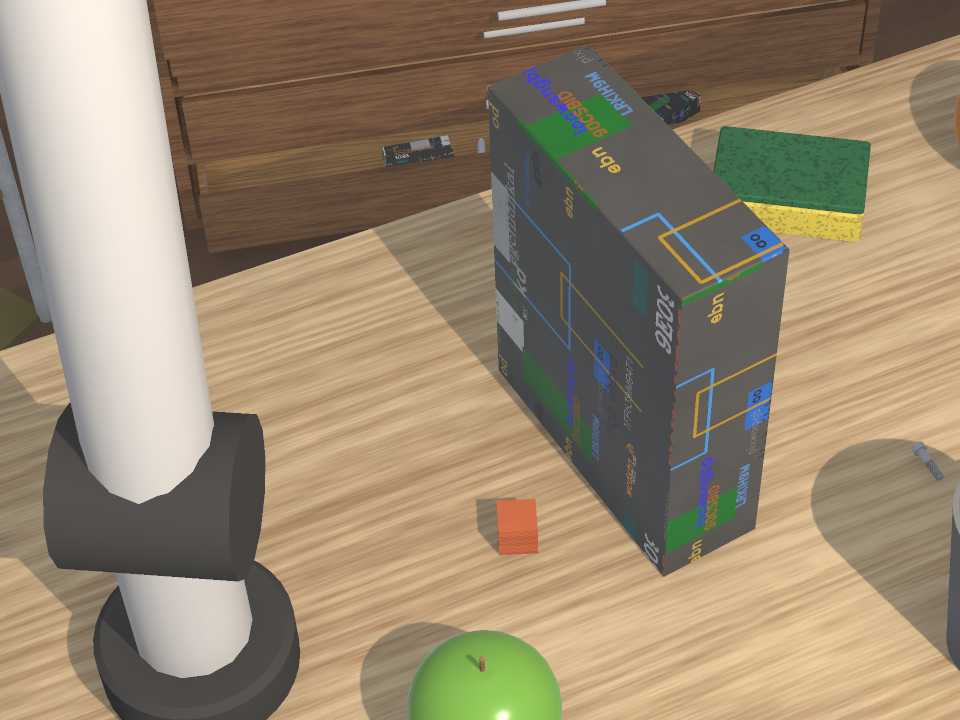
Is the box seen at x=633, y=304 more in the foreground than the bolt seen at x=927, y=460?
1) Yes
2) No
Answer:
1
Is the cube seen at x=517, y=527 more in the foreground than the surface at x=166, y=325?
1) Yes
2) No
Answer:
2
Is the sponge seen at x=797, y=180 more in the foreground than the surface at x=243, y=561?
1) Yes
2) No
Answer:
2
Is the surface at x=701, y=347 more in the foreground than the surface at x=482, y=8?
1) No
2) Yes
Answer:
2
Let me check the distance from the surface at x=243, y=561 to the bolt seen at x=927, y=460.
1) 1.086 m
2) 0.403 m
3) 0.661 m
Answer:
2
In three-dimensional space, how far apart are the cube seen at x=517, y=527 and the sponge seen at x=797, y=180?
1) 0.156 m
2) 0.304 m
Answer:
2
From this vantage point, how far off is the surface at x=413, y=317?
1) 0.479 m
2) 0.757 m
3) 1.890 m
4) 1.196 m
Answer:
4
